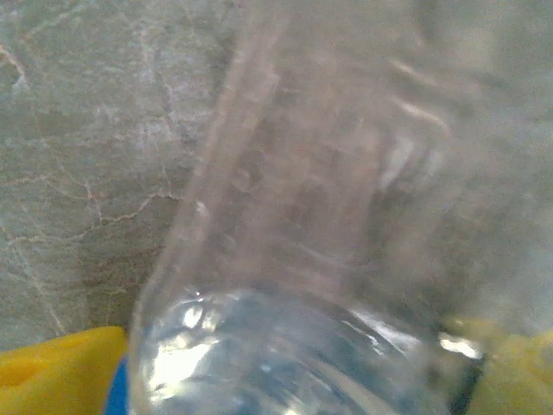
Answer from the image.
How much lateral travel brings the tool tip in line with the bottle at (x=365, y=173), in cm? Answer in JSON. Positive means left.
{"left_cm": -2.1}
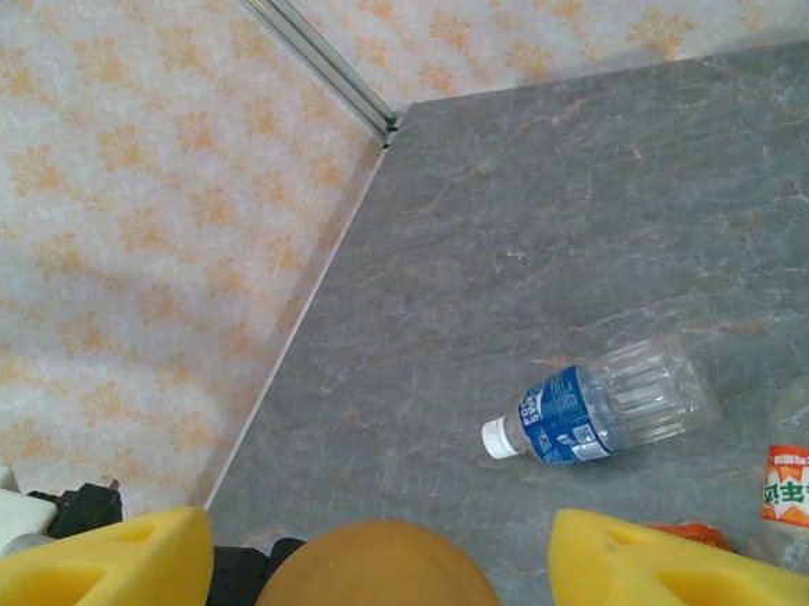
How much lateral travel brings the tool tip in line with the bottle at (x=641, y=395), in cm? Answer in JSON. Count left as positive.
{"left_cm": -16.9}
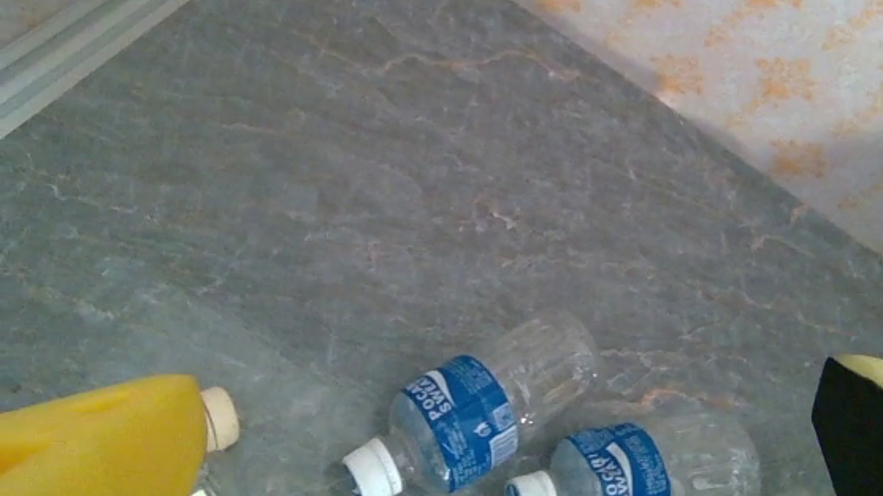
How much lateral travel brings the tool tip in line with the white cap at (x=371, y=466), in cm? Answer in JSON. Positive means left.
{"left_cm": 7.0}
